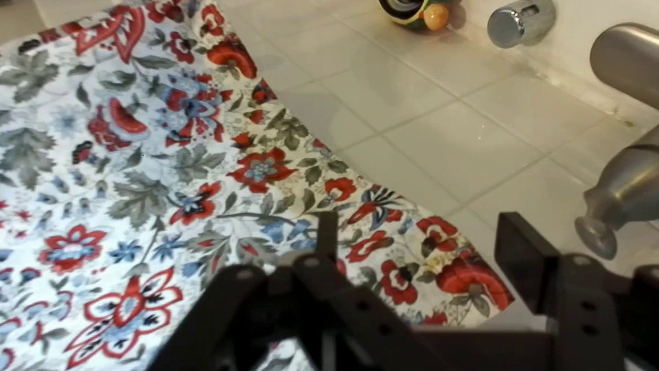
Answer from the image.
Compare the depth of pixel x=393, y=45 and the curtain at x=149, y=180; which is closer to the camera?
Of pixel x=393, y=45 and the curtain at x=149, y=180, the camera is closer to the curtain at x=149, y=180.
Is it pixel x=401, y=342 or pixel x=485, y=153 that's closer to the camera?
Of pixel x=401, y=342 and pixel x=485, y=153, the one in front from the camera's view is pixel x=401, y=342.
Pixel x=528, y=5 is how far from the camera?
From the lens, pixel x=528, y=5 is about 42.1 cm away.
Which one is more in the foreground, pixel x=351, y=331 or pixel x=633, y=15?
Comparing pixel x=351, y=331 with pixel x=633, y=15, the nearer to the camera is pixel x=351, y=331.
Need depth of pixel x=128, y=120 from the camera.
From where the picture was taken, pixel x=128, y=120 is about 29.9 cm away.
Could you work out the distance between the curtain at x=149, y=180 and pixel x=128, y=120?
distance from the curtain at x=149, y=180 to pixel x=128, y=120 is roughly 4.5 cm
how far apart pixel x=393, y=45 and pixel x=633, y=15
From pixel x=393, y=45 to pixel x=633, y=15 it is 25.2 cm.
